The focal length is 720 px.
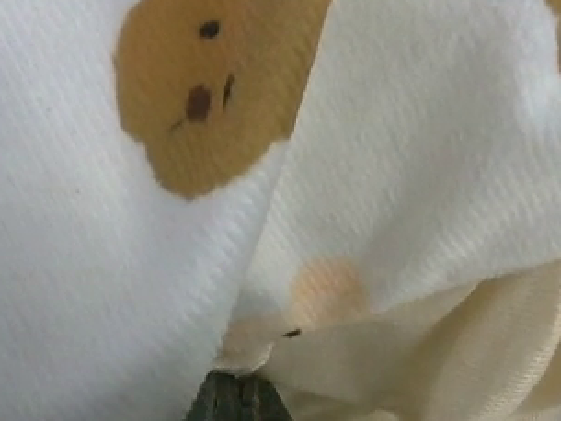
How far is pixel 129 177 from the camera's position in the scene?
0.358 ft

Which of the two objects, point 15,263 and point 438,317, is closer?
point 15,263

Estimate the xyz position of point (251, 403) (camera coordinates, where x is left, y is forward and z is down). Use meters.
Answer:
(0.005, 0.122, 0.033)

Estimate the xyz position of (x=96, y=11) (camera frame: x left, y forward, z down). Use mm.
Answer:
(26, 106, -28)

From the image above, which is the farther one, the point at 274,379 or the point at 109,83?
the point at 274,379

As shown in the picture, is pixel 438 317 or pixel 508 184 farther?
pixel 438 317

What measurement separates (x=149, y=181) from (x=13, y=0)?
0.031 meters

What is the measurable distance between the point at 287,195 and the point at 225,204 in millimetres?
12

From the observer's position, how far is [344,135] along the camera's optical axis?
0.374ft

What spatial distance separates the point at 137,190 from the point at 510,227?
57 millimetres

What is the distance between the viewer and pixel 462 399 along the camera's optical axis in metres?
0.135

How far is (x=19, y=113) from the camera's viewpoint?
0.342 feet

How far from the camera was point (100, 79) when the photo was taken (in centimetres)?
10.7

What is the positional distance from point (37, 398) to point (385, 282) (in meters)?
0.059

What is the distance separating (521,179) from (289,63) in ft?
0.125

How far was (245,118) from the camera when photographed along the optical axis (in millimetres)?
107

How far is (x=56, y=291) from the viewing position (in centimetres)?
10.7

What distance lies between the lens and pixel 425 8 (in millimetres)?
108

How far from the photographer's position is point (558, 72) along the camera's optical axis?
0.352ft

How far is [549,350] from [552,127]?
0.046 metres

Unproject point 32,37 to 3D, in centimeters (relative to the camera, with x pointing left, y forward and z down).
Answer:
(3.5, 10.5, -2.4)
